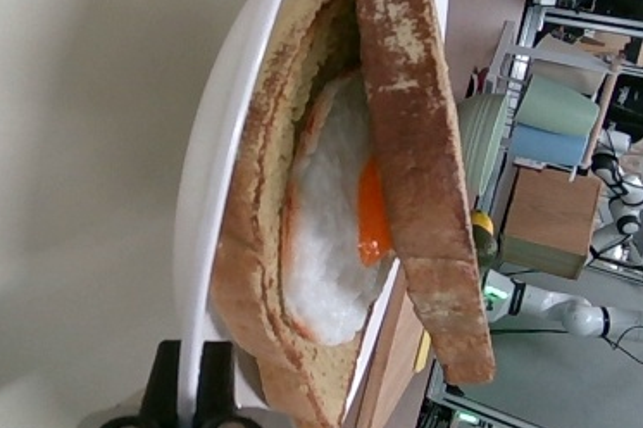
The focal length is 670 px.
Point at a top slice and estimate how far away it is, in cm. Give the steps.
Pixel: (423, 156)
Edges: (377, 168), (461, 155)
Size in pixels = √((461 - 377)² + (168 - 155)²) = 85 px
Physical size ≈ 2.0 cm
Depth = focal length × physical size / size in pixels = 670 × 2.0 / 85 = 15.8 cm
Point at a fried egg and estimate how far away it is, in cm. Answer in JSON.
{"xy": [345, 226], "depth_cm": 17.9}
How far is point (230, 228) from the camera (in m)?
0.164
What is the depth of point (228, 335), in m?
0.199
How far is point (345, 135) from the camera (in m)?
0.176
